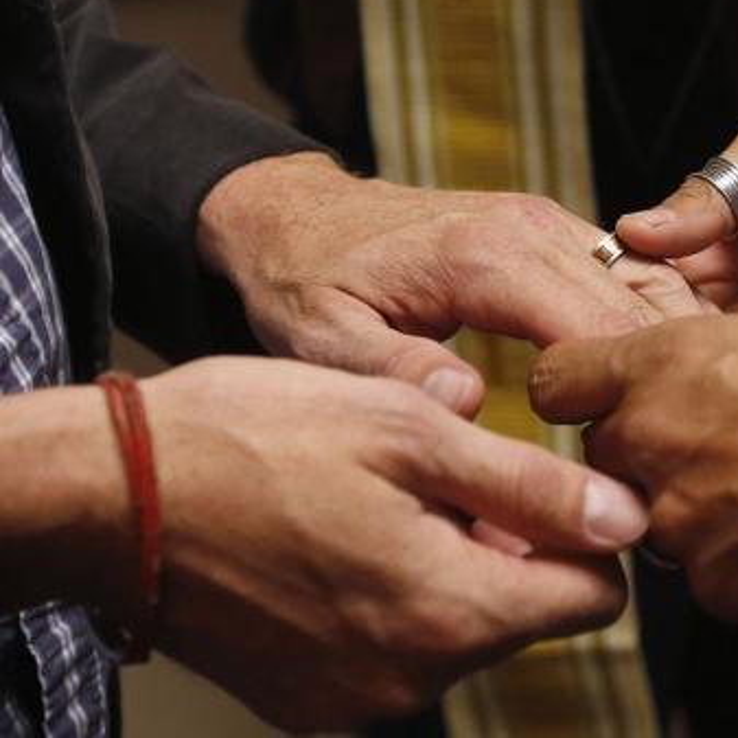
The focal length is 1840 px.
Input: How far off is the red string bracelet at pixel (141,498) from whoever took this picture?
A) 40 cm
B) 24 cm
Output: A)
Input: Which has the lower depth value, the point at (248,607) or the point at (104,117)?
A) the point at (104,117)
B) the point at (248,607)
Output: B)
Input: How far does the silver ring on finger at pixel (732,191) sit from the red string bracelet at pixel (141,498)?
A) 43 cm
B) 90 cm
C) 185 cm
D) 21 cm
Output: D)
